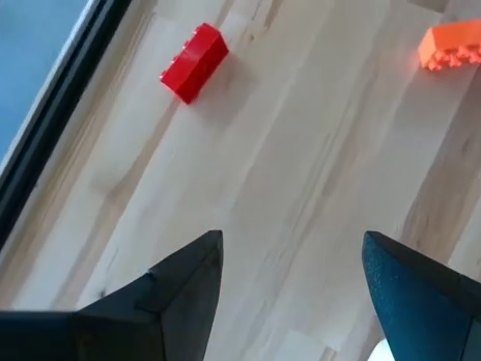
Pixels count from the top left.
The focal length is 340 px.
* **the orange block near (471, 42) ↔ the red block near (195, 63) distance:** 21 cm.
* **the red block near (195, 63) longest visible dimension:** 6 cm.
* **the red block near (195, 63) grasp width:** 3 cm.
